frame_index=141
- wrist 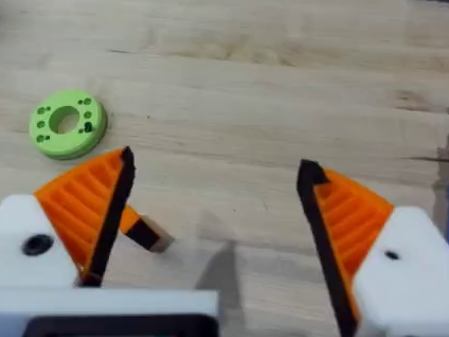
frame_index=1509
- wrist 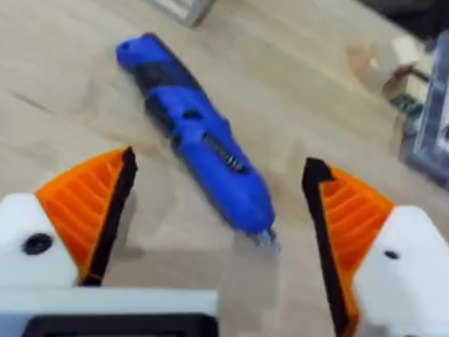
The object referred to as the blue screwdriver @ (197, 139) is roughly 217 mm long.
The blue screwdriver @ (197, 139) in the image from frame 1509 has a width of 52 mm.
